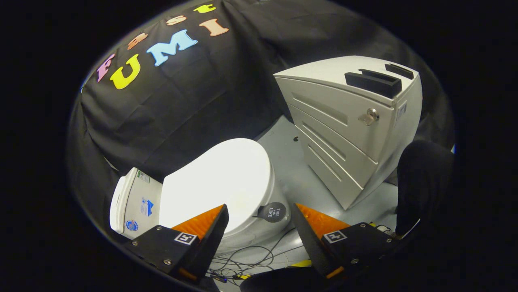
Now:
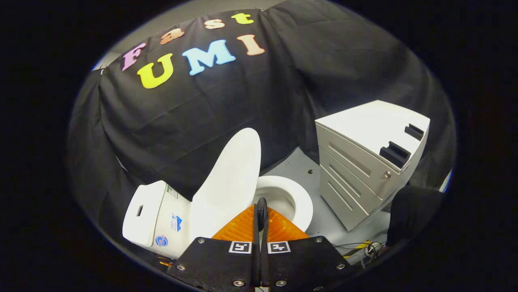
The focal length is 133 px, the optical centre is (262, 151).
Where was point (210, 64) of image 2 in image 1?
[173, 52]
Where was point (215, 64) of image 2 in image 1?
[178, 51]
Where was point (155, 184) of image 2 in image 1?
[129, 172]
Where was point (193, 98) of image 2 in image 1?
[161, 85]
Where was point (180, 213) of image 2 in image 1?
[152, 197]
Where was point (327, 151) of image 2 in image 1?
[295, 105]
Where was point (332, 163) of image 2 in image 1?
[304, 119]
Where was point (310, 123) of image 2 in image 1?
hidden
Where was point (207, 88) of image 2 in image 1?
[172, 73]
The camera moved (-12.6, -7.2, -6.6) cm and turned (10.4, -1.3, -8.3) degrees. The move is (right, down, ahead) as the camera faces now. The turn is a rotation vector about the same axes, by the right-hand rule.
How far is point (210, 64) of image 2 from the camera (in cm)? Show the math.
In image 1: (173, 52)
Lens distortion: too large to triangulate
Depth ~ 73.3 cm
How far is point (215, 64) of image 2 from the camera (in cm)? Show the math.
In image 1: (178, 51)
Lens distortion: too large to triangulate
Depth ~ 74.9 cm
